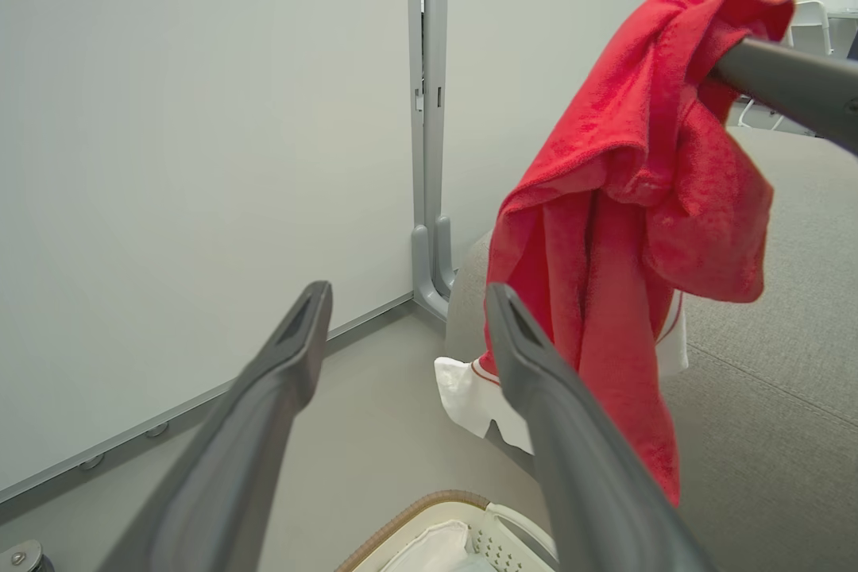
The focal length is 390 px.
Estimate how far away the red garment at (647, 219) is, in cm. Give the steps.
True size ≈ 9.1 cm
Opposite edges: (527, 171), (761, 264)
Apparent size = √((761 - 527)² + (264 - 171)²) = 252 px
Depth = focal length × true size / apparent size = 390 × 9.1 / 252 = 14.1 cm
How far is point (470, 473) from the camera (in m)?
0.596
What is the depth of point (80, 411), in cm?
53.2
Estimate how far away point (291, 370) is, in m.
0.077
